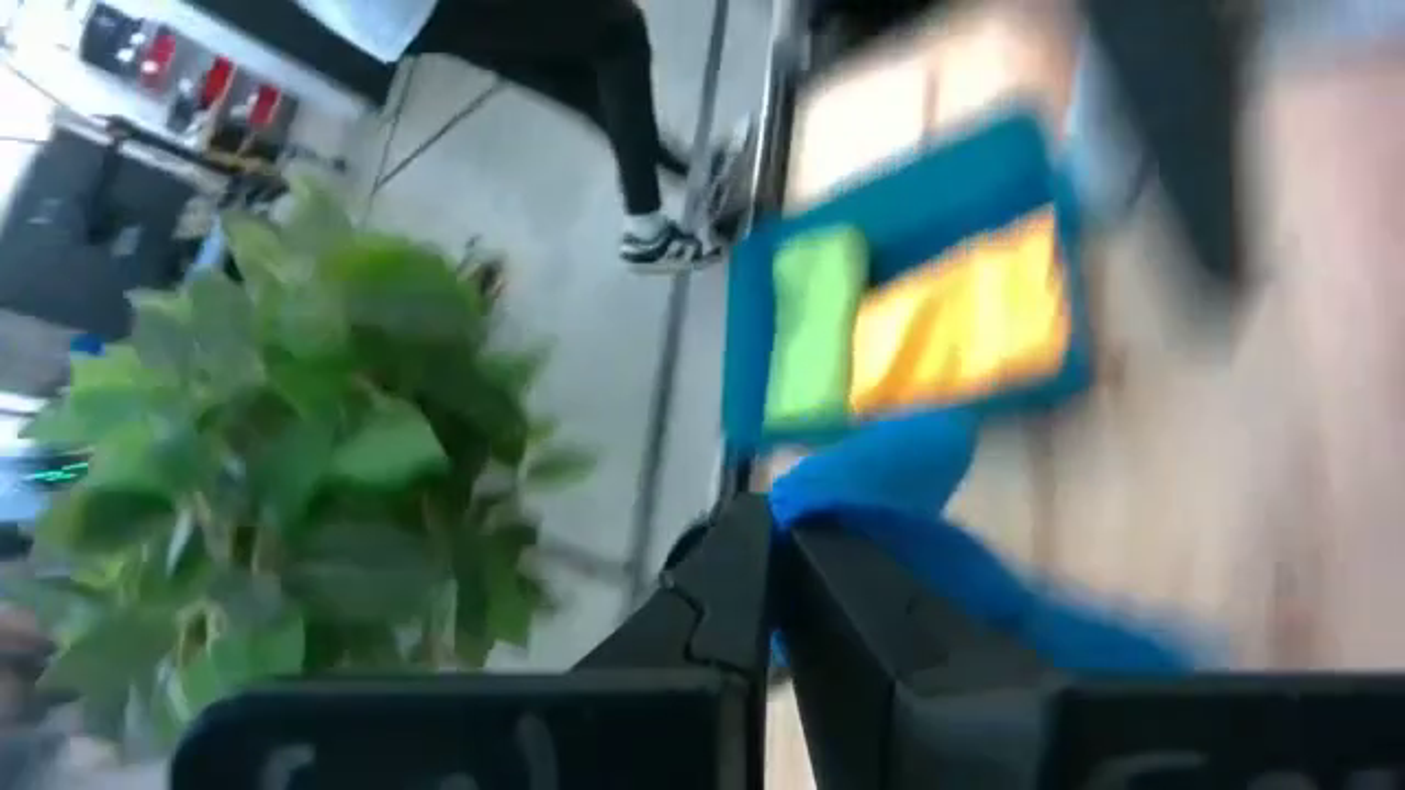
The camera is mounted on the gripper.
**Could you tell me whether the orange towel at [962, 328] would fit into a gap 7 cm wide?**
no

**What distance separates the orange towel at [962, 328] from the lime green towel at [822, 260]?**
13.4 cm

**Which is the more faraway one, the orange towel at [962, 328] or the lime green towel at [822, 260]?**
the lime green towel

